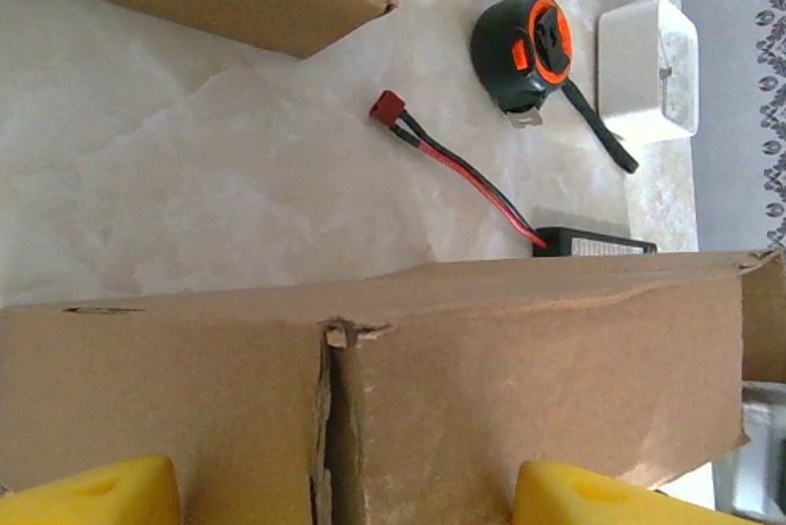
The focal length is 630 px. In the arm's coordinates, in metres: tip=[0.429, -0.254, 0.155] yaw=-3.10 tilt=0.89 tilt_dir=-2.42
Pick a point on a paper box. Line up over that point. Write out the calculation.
Paper box: at (511, 368)
Where the gripper would land: (346, 489)
Gap right in the image ≈ 0.020 m
Gap up in the image ≈ 0.018 m
Image right, in the arm's axes = (cos(yaw), sin(yaw)) = (cos(-3.10), sin(-3.10)) = (-0.999, -0.042)
Image up, in the arm's axes = (-sin(yaw), cos(yaw)) = (0.042, -0.999)
Move = gap right × image right + gap up × image up = 0.020 × (-0.999, -0.042) + 0.018 × (0.042, -0.999) = (-0.019, -0.019) m
Goal = tip + move = (0.429, -0.254) + (-0.019, -0.019) = (0.410, -0.273) m
Length of the move = √((-0.019)² + (-0.019)²) = 0.027 m
Lined up to begin with (within 0.02 m)? 0.027 ≥ 0.02, so no
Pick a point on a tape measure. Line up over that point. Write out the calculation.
Tape measure: at (523, 48)
Where the gripper would land: (346, 489)
Gap right in the image ≈ 0.216 m
Gap up in the image ≈ 0.156 m
Image right, in the arm's axes = (cos(yaw), sin(yaw)) = (cos(-3.10), sin(-3.10)) = (-0.999, -0.042)
Image up, in the arm's axes = (-sin(yaw), cos(yaw)) = (0.042, -0.999)
Move = gap right × image right + gap up × image up = 0.216 × (-0.999, -0.042) + 0.156 × (0.042, -0.999) = (-0.209, -0.165) m
Goal = tip + move = (0.429, -0.254) + (-0.209, -0.165) = (0.220, -0.419) m
Length of the move = √((-0.209)² + (-0.165)²) = 0.266 m
Lined up to begin with (within 0.02 m)? 0.266 ≥ 0.02, so no
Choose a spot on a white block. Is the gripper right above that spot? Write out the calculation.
White block: at (648, 70)
Where the gripper would land: (346, 489)
Gap right in the image ≈ 0.362 m
Gap up in the image ≈ 0.181 m
Image right, in the arm's axes = (cos(yaw), sin(yaw)) = (cos(-3.10), sin(-3.10)) = (-0.999, -0.042)
Image up, in the arm's axes = (-sin(yaw), cos(yaw)) = (0.042, -0.999)
Move = gap right × image right + gap up × image up = 0.362 × (-0.999, -0.042) + 0.181 × (0.042, -0.999) = (-0.354, -0.196) m
Goal = tip + move = (0.429, -0.254) + (-0.354, -0.196) = (0.075, -0.450) m
Length of the move = √((-0.354)² + (-0.196)²) = 0.405 m
Lined up (within 0.02 m)? 0.405 ≥ 0.02, so no
